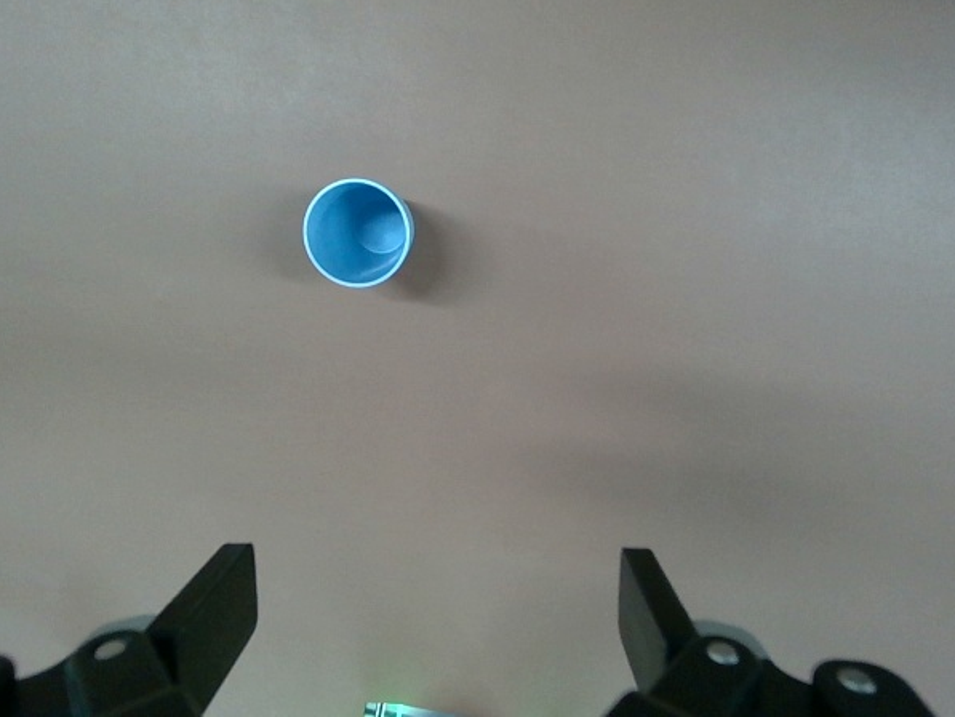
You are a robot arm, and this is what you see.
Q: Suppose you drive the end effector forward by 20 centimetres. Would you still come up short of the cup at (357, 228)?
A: Yes
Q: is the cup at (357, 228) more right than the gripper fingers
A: No
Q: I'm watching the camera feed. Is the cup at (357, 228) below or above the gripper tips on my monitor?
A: Above
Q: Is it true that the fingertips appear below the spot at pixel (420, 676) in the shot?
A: No
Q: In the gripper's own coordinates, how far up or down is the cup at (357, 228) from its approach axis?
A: Up: 10.9 centimetres
